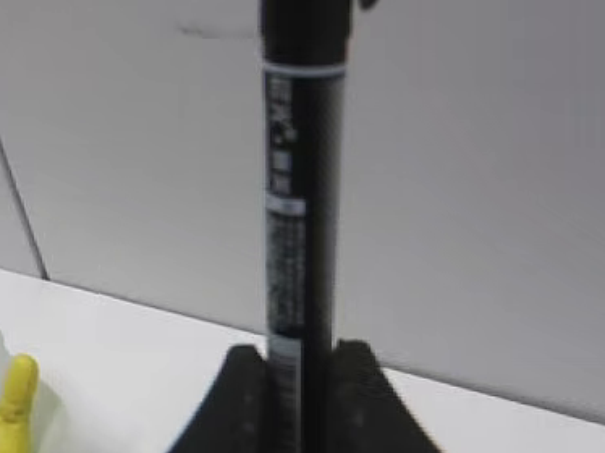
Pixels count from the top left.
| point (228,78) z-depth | 340 millimeters. |
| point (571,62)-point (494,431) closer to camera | Point (571,62). |
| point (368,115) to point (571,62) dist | 81 millimeters. |
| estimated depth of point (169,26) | 337 millimeters. |
